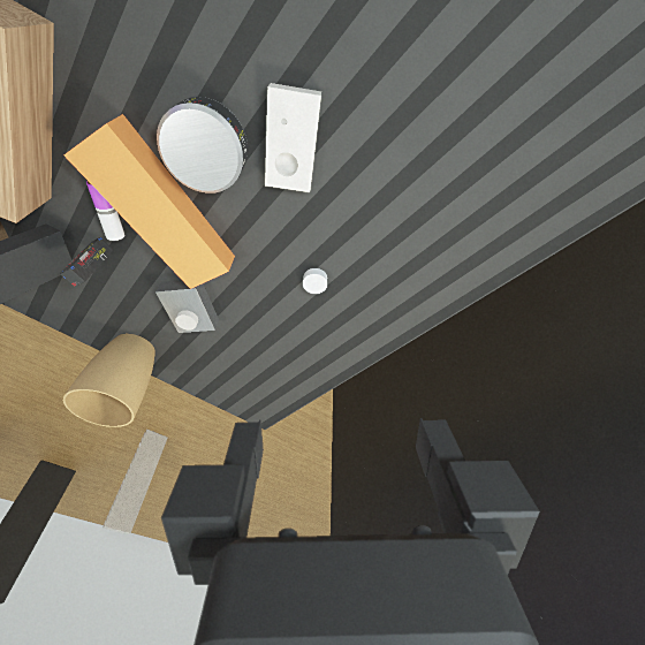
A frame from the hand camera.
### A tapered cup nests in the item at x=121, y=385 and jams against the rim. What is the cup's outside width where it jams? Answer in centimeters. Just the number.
9.1

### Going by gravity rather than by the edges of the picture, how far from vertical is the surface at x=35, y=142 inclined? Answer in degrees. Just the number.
0

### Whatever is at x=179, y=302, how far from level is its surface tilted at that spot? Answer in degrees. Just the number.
0

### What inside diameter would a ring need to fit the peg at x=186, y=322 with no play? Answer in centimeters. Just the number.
3.0

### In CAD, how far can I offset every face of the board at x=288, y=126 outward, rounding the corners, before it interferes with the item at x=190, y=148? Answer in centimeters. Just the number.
2.1

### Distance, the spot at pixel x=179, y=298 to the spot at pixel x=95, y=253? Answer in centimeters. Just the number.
11.3

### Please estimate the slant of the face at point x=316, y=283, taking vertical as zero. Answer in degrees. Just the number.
90

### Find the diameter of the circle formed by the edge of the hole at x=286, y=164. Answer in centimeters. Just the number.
2.5

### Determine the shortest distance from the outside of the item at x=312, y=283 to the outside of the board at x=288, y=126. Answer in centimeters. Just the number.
11.3

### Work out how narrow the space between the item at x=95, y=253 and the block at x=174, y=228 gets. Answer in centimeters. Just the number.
7.6

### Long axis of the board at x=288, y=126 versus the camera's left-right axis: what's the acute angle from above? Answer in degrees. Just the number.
82

